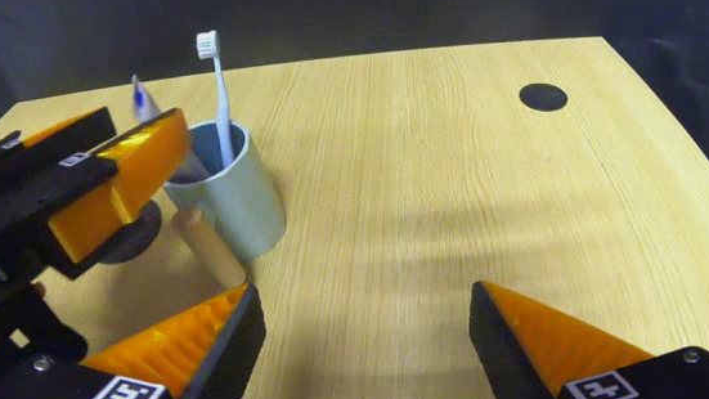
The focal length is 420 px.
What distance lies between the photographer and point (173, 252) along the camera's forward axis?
13.31 inches

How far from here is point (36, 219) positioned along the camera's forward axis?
12.1 centimetres

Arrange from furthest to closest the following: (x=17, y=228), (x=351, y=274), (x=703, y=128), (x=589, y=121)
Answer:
(x=703, y=128)
(x=589, y=121)
(x=351, y=274)
(x=17, y=228)

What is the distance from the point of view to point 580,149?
0.34m

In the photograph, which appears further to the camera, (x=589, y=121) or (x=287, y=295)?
(x=589, y=121)

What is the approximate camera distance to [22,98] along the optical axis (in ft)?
1.97

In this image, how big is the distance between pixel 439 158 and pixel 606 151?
161 mm

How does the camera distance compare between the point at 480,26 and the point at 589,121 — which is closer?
the point at 589,121

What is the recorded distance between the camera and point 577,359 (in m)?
0.10

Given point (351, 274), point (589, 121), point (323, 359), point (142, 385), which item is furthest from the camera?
point (589, 121)

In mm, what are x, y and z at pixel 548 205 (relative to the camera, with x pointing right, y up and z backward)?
(154, -11, -304)

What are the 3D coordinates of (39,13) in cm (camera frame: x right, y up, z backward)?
(-51.8, 30.2, -45.5)

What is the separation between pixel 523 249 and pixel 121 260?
0.34 meters

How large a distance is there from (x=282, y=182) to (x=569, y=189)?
25.2 cm

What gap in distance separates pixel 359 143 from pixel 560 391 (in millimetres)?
341

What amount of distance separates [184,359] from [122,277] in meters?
0.27

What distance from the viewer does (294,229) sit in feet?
1.08

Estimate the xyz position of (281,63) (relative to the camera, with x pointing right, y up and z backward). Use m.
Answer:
(-0.104, 0.211, -0.537)

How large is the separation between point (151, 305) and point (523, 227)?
0.987 ft

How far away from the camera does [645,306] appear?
0.751 ft

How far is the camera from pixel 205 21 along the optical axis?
0.48 meters

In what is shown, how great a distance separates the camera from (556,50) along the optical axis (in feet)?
1.47
